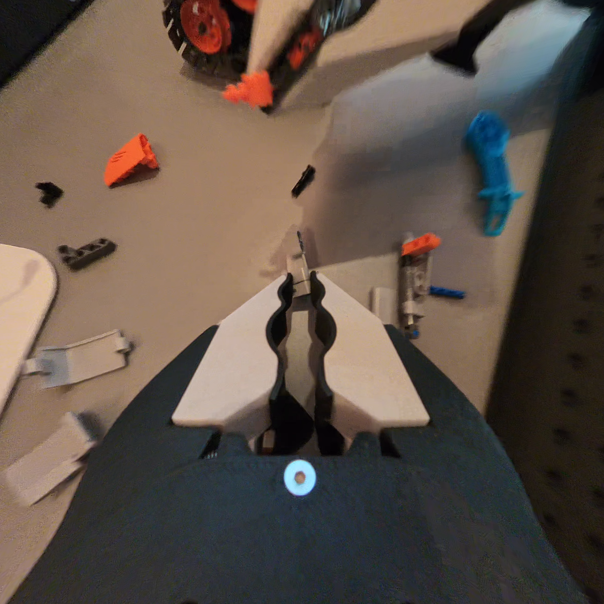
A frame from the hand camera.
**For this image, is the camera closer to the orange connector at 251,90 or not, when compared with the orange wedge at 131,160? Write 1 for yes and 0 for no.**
1

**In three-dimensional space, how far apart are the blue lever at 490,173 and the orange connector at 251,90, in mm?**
About 181 mm.

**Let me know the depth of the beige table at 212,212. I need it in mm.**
The depth is 183 mm.

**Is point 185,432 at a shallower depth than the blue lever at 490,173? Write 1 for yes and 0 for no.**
1

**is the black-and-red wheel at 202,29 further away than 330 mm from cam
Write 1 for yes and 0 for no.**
0

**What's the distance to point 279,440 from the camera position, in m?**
It's about 0.148 m away.

